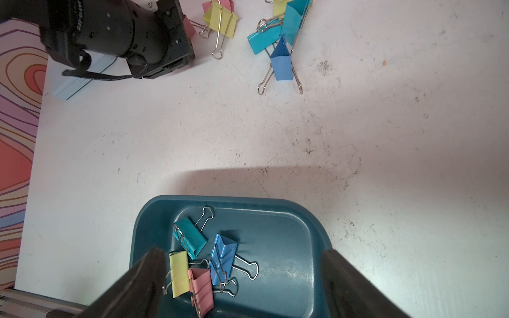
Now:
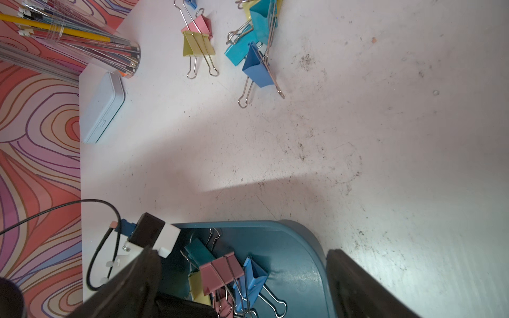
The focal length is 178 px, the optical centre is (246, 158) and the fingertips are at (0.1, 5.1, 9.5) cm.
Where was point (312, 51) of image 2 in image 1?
[331, 59]
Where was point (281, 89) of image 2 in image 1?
[301, 85]
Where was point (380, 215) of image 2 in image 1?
[370, 209]
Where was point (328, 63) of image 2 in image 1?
[343, 73]
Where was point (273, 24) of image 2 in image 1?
[300, 25]
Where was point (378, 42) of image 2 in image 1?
[387, 66]
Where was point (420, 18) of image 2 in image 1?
[422, 54]
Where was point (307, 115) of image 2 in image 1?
[318, 115]
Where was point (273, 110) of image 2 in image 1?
[286, 104]
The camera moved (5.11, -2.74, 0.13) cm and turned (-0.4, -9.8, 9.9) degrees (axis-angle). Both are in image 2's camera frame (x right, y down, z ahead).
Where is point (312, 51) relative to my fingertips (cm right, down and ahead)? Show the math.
In image 1: (331, 59)
Lens distortion: small
With the camera's turn undone = (331, 59) rotated by (0.4, 9.8, -9.9) degrees = (351, 30)
Shift in x = 351 - 312 = 39 px
Pixels from centre = 351 - 246 = 105 px
Depth = (focal length · move right - pixels from centre · move ahead) / shift = (178 · 5.11 - 105 · 0.13) / 39 = (909.58 - 13.65) / 39 = 895.93 / 39 = 23.0 cm
Right of the camera ≈ 8.6 cm
Down from the camera ≈ -13.0 cm
From the fingertips = (right, down, depth) - fingertips = (8.6, -13.0, 23.0) - (0.1, 5.1, 9.5) = (8.5, -18.1, 13.5) cm
Between the fingers? no
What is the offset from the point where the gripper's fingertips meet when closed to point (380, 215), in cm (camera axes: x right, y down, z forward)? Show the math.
In image 1: (370, 209)
Lens distortion: small
With the camera's turn undone = (370, 209) rotated by (0.4, 9.8, -9.9) degrees = (430, 187)
Shift in x = 430 - 380 = 50 px
Pixels from centre = 430 - 246 = 184 px
Depth = (focal length · move right - pixels from centre · move ahead) / shift = (178 · 5.11 - 184 · 0.13) / 50 = (909.58 - 23.92) / 50 = 885.66 / 50 = 17.7 cm
Right of the camera ≈ 13.4 cm
Down from the camera ≈ 5.2 cm
From the fingertips = (right, down, depth) - fingertips = (13.4, 5.2, 17.7) - (0.1, 5.1, 9.5) = (13.3, 0.1, 8.2) cm
Between the fingers? no
